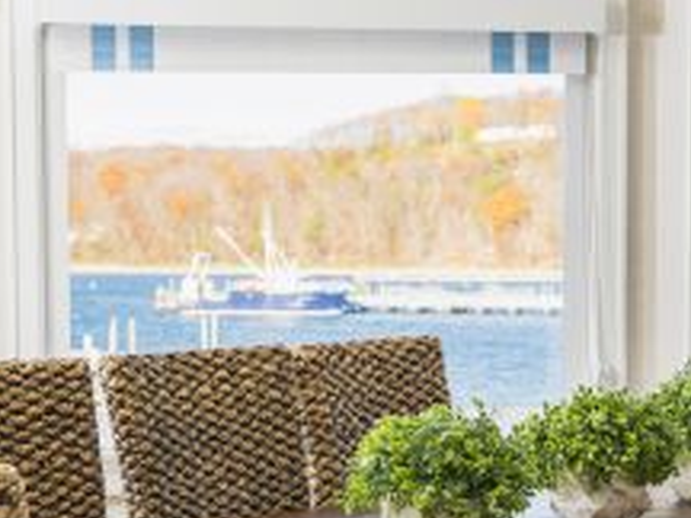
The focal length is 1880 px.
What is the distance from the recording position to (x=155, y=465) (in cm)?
332

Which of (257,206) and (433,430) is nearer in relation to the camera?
(433,430)

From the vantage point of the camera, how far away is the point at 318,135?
4.95 metres

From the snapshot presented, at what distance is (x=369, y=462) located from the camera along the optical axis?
2.65m

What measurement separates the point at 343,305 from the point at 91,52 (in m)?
0.96

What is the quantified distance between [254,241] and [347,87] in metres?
0.47

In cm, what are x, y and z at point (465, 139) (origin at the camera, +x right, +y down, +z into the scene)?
(32, -32, 502)

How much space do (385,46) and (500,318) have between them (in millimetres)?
801

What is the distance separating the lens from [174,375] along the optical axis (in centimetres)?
340

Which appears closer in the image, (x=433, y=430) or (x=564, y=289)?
(x=433, y=430)

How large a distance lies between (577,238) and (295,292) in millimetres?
763

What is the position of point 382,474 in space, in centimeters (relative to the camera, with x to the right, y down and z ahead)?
(5, 31, 264)

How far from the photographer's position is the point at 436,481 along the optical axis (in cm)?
263

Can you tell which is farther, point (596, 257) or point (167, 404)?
point (596, 257)

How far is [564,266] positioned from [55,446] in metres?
2.07

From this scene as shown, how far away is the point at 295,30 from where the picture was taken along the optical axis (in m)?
4.76

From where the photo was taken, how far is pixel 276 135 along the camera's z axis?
4.93 metres

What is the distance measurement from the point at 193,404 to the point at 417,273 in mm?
1737

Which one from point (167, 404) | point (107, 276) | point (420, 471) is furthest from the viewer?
point (107, 276)

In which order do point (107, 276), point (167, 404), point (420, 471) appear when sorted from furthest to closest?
1. point (107, 276)
2. point (167, 404)
3. point (420, 471)

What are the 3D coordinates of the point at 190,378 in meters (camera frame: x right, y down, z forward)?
(-0.28, 0.22, 3.42)

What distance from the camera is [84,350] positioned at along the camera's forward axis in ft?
15.7

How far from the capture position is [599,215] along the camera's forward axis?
4937mm
